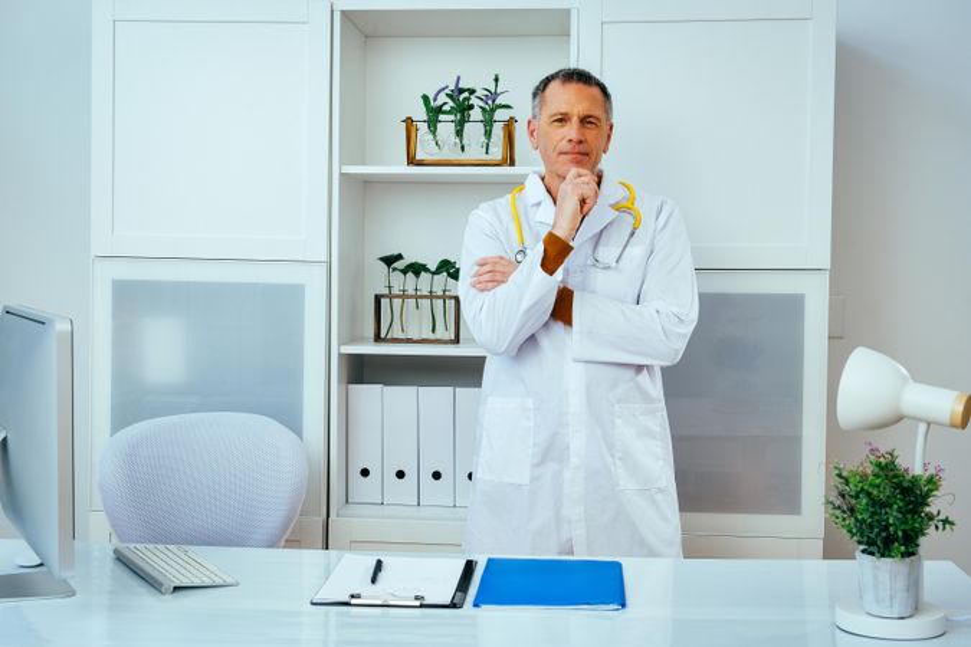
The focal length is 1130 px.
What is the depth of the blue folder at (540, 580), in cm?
183.4
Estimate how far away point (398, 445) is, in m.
3.227
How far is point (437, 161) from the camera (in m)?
3.248
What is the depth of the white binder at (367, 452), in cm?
324.2
